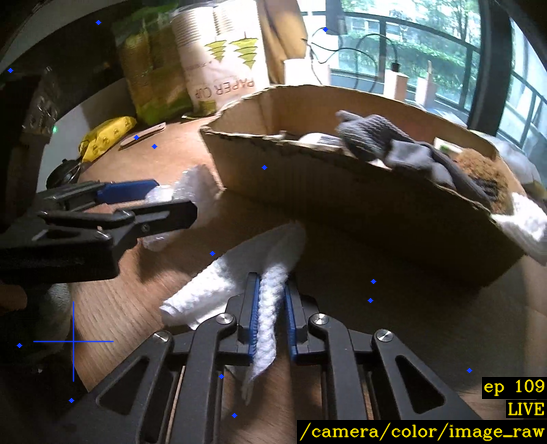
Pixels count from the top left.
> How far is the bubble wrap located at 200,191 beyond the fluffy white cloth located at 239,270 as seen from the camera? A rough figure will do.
0.03m.
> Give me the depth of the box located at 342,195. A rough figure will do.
0.12m.
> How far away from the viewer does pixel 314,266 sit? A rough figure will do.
0.14m.
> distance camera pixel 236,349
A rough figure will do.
0.07m.
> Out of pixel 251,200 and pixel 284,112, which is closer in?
Pixel 251,200.
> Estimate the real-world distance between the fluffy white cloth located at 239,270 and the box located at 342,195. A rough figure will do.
0.08m.
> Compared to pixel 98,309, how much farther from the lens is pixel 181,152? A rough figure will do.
0.13m.
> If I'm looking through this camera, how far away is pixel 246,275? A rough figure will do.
0.12m.
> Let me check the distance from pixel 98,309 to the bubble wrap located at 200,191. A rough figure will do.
0.14m.
